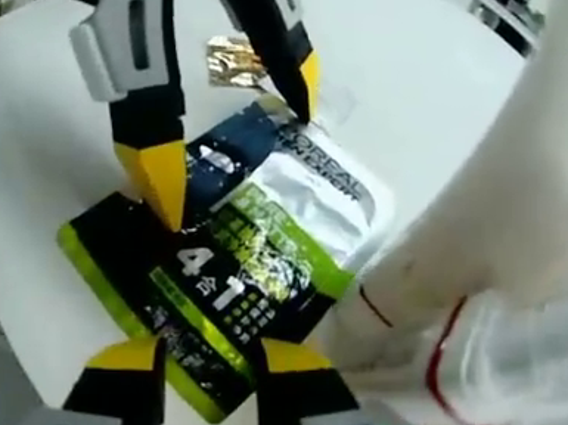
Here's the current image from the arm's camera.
Query: Estimate how far from the lens pixel (99, 19) is.
a. 0.034 metres b. 0.071 metres c. 0.016 metres d. 0.150 metres
Result: b. 0.071 metres
Query: Estimate how far from the lens pixel (236, 368) is.
a. 0.207 metres b. 0.118 metres c. 0.365 metres
Result: b. 0.118 metres
Query: Estimate how far from the lens the sachet at (236, 273) is.
a. 0.137 metres b. 0.035 metres c. 0.271 metres d. 0.069 metres
Result: a. 0.137 metres
Query: Estimate how far from the lens the gold foil packet at (236, 67) is.
a. 0.218 metres b. 0.122 metres
Result: a. 0.218 metres
Query: Estimate how far from the lens pixel (441, 158) is.
a. 0.076 metres b. 0.226 metres c. 0.109 metres d. 0.157 metres
Result: b. 0.226 metres
Query: Estimate how far from the lens pixel (92, 168) is.
a. 0.031 metres b. 0.146 metres c. 0.068 metres d. 0.015 metres
Result: b. 0.146 metres
Query: Using depth, how far is pixel (92, 168) from the gold foil packet at (236, 67)?
a. 0.252 metres b. 0.134 metres
Result: b. 0.134 metres
Query: What depth would a depth sensor at the camera report for pixel (62, 251)?
a. 0.121 metres b. 0.065 metres
Result: a. 0.121 metres
